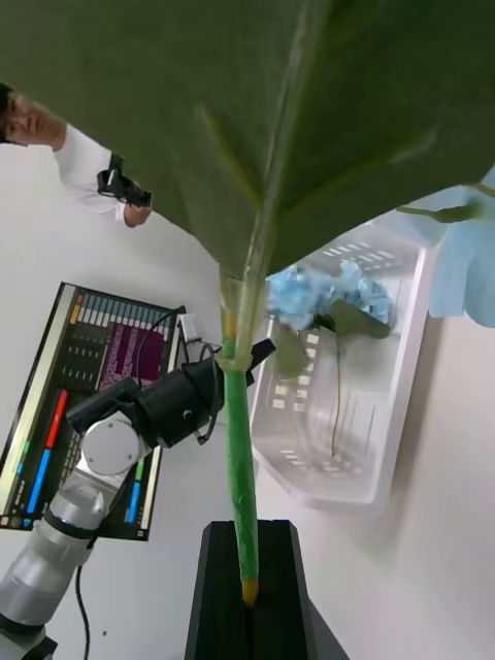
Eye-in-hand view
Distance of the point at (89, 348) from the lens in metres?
1.88
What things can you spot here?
I can see a green stem and leaf, blue flowers, a white plastic basket, a robot arm, a colourful patterned board, black gripper jaws and a person.
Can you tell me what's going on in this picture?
A black gripper holds a green stem with a large leaf above a white surface, with a white basket holding a blue flower, another robot arm and a person nearby.
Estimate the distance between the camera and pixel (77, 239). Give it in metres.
2.04
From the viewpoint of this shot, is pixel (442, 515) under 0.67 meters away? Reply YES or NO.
YES
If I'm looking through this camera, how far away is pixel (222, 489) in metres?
2.15
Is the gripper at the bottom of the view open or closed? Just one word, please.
Closed
